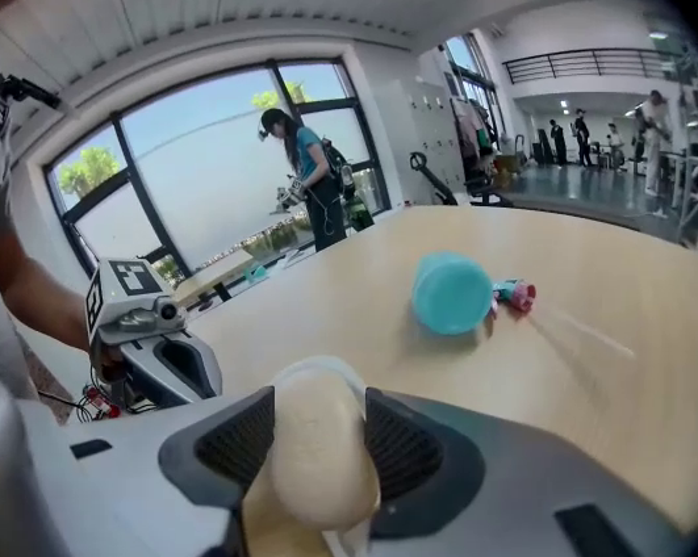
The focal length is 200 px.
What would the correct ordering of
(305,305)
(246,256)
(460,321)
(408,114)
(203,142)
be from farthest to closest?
(408,114)
(203,142)
(246,256)
(305,305)
(460,321)

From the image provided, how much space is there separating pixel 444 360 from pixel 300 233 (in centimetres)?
222.5

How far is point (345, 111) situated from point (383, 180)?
3.330ft

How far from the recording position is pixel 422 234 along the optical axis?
1.663 ft

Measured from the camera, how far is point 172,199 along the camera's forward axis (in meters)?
1.389

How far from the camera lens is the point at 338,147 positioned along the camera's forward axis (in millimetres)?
2197

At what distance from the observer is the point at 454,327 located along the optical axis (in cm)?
19.5

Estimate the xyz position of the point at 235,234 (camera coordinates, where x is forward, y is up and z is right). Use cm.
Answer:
(182.7, 46.9, -114.1)

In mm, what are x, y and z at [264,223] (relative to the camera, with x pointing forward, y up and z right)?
(1976, 594, -881)

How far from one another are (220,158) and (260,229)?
0.836 metres

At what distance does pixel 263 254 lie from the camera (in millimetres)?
2054

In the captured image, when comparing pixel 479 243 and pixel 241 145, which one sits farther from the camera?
pixel 241 145

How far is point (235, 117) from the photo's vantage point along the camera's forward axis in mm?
1518

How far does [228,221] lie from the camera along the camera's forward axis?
68.95 inches

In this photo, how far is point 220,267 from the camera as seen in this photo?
1.201 metres

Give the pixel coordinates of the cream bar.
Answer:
[322, 459]

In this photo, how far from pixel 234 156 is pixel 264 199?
1.738 feet

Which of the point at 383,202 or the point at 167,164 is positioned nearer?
the point at 167,164
